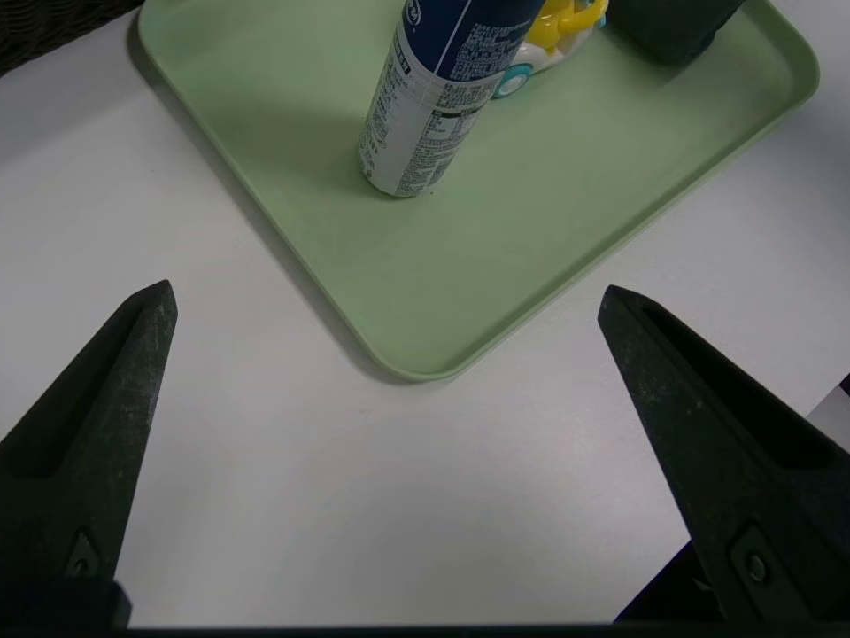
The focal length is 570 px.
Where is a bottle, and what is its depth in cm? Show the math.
Pixel: (429, 98)
Opposite edges: (387, 57), (484, 107)
Apparent size = √((484 - 387)² + (107 - 57)²) = 109 px
Real size ≈ 4.6 cm
Distance from the camera = focal length × real size / apparent size = 570 × 4.6 / 109 = 24.1 cm
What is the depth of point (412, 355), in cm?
29.3
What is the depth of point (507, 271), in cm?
31.5
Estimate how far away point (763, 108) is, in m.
0.377
